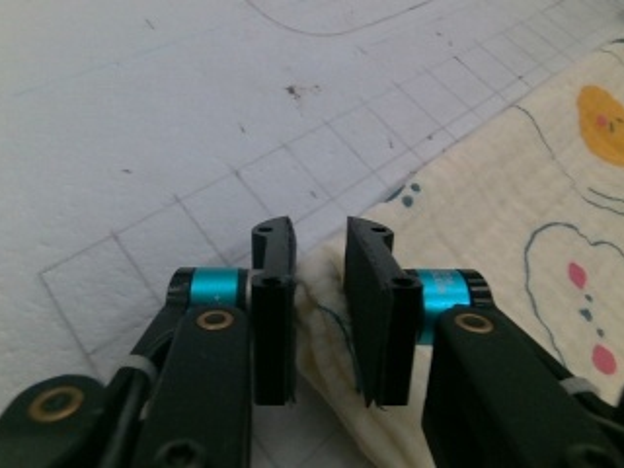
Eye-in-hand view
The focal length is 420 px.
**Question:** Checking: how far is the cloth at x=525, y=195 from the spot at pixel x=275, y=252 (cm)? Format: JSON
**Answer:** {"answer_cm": 10.8}

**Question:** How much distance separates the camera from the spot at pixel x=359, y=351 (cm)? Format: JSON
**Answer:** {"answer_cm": 8.6}

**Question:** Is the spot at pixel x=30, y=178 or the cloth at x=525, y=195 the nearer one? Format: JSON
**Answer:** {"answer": "spot at pixel x=30, y=178"}

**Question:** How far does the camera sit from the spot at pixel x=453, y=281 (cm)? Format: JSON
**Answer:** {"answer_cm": 8.1}

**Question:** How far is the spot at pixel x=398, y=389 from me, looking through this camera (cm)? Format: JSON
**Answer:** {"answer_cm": 7.7}

